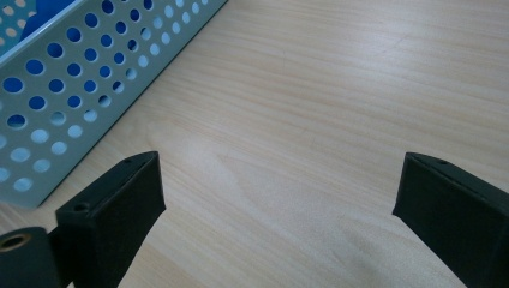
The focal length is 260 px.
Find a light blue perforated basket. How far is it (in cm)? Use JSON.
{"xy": [82, 67], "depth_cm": 17.1}
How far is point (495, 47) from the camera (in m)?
0.186
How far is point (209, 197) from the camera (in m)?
0.165
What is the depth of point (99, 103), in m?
0.197
